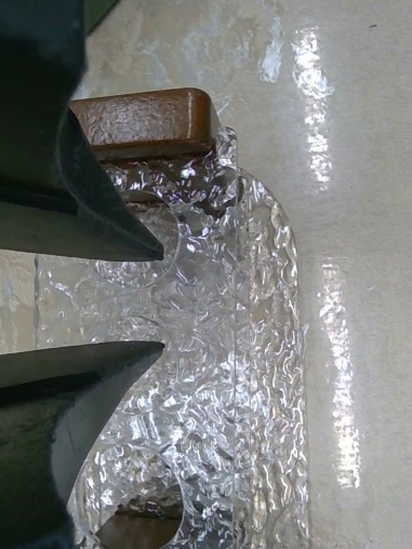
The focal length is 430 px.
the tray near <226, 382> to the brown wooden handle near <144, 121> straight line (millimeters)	91
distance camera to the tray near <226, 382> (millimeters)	142
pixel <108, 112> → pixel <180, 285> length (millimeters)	63
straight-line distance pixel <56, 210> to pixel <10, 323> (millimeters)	194
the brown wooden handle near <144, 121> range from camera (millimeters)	144
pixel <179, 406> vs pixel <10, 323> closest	pixel <179, 406>
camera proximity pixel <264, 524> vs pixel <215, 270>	pixel <215, 270>
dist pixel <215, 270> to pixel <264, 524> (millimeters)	138
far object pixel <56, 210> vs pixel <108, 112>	pixel <108, 112>
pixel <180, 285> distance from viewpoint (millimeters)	151
